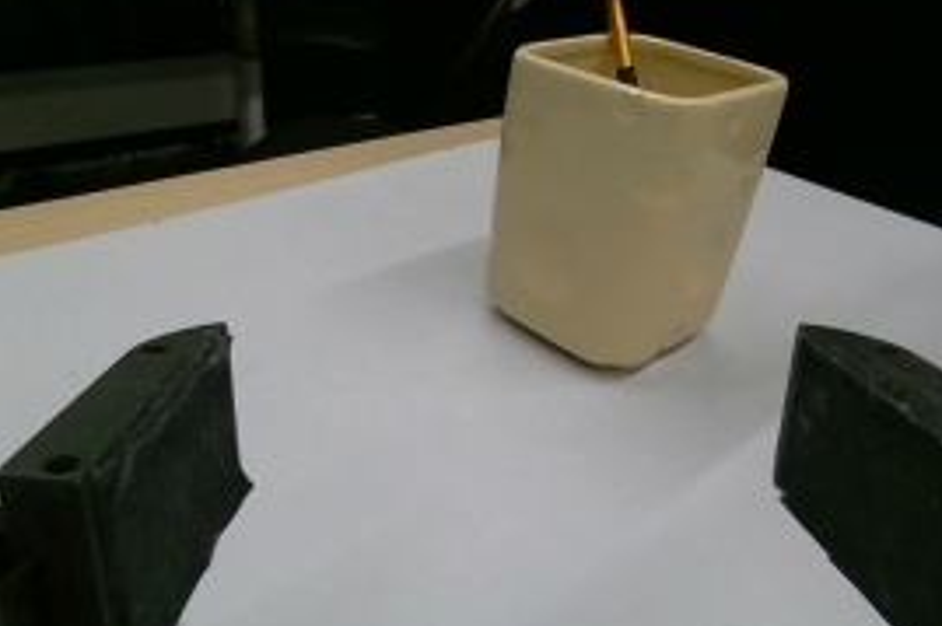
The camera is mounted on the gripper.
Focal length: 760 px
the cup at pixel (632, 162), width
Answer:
Somewhere near 0.099 m.
